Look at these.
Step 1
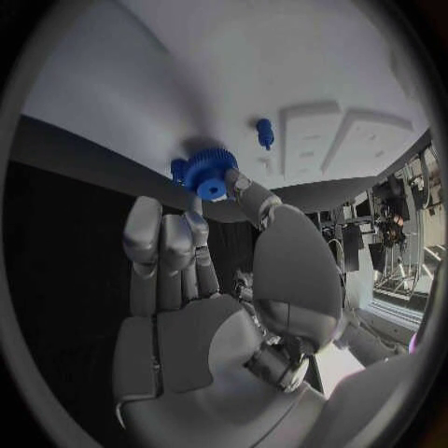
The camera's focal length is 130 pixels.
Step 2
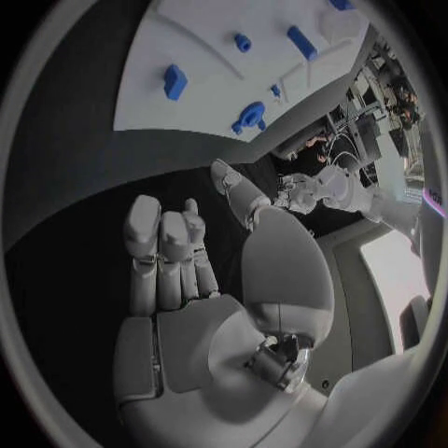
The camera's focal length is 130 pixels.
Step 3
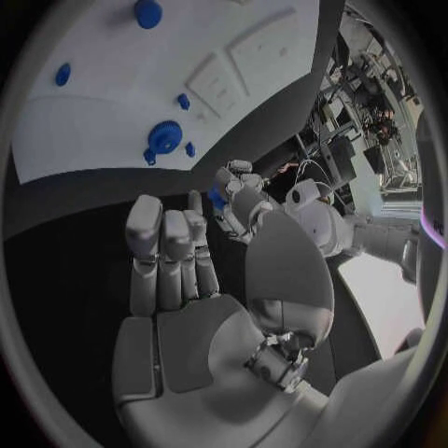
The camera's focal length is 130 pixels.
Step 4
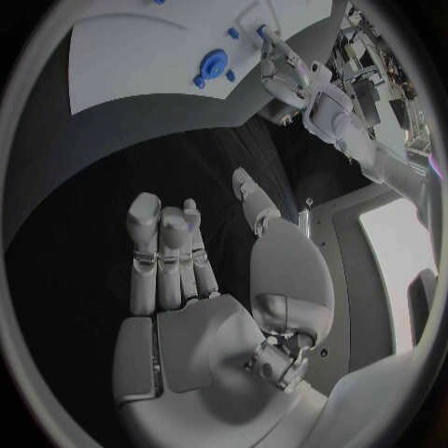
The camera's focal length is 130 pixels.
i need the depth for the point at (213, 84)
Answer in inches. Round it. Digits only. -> 9
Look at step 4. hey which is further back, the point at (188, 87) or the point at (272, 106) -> point at (272, 106)
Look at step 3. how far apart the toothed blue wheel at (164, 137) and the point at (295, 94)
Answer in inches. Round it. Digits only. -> 13
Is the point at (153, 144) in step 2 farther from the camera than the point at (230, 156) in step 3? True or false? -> False
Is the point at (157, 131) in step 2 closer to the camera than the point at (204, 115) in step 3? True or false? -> True
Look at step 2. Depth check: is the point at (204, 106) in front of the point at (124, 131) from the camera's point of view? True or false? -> False
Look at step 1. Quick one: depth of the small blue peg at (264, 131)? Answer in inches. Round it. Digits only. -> 4
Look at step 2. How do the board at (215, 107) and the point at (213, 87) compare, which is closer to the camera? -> point at (213, 87)
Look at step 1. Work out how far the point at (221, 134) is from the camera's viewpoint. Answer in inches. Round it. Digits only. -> 4
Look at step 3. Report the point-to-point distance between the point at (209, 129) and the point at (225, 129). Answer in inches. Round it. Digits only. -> 2
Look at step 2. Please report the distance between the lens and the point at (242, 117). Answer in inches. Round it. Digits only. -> 9
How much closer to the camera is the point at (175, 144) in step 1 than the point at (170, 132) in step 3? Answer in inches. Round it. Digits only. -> 2
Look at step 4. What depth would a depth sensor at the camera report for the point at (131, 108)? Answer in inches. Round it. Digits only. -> 6
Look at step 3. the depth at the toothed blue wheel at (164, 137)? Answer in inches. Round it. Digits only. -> 7
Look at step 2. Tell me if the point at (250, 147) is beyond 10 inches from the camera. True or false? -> True
